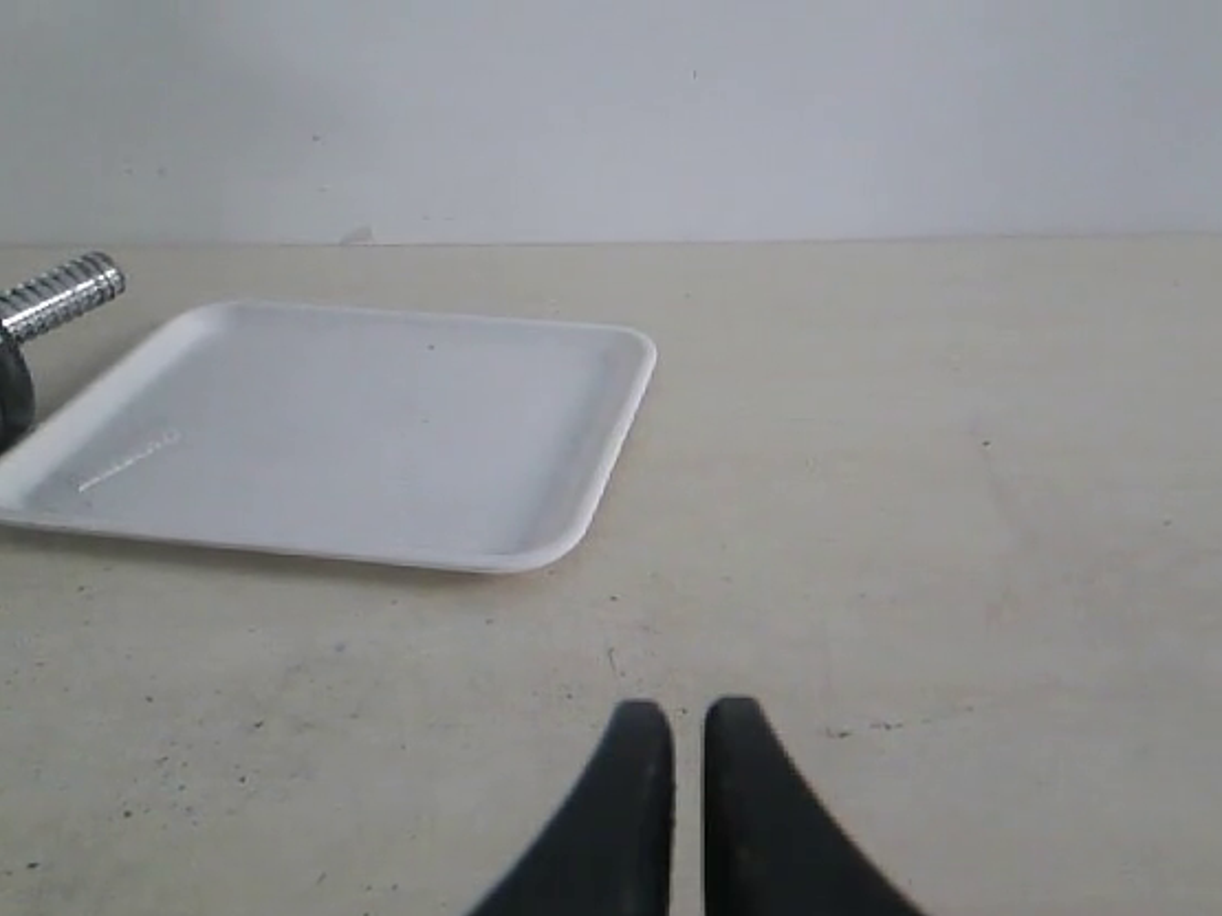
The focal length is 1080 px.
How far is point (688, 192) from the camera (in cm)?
65.2
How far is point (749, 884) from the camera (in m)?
0.080
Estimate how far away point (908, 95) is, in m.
0.616
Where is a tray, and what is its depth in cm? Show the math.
Position in the image: (351, 419)
Opposite edges: (50, 414), (617, 454)
Apparent size = √((617 − 50)² + (454 − 414)²) = 568 px
Real size ≈ 26.4 cm
Depth = focal length × real size / apparent size = 1080 × 26.4 / 568 = 50.2 cm
